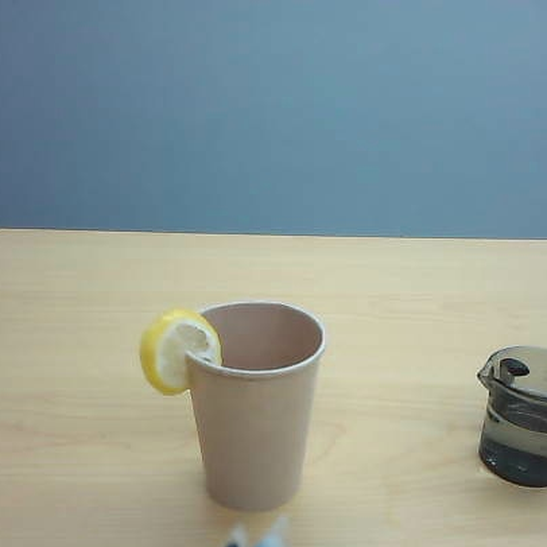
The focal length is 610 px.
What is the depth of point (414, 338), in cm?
50.3
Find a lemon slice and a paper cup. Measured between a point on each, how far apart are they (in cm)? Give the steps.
Lemon slice: pixel (173, 350), depth ≈ 27.9 cm
Paper cup: pixel (255, 404), depth ≈ 28.1 cm
Offset across the image ≈ 4.5 cm
Depth offset = 28.1 - 27.9 = 0.2 cm
Straight-line distance = sqrt(offset across the image^2 + depth offset^2) = sqrt(4.5^2 + 0.2^2) = 4.5 cm
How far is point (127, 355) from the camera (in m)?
0.466
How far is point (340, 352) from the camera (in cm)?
47.8
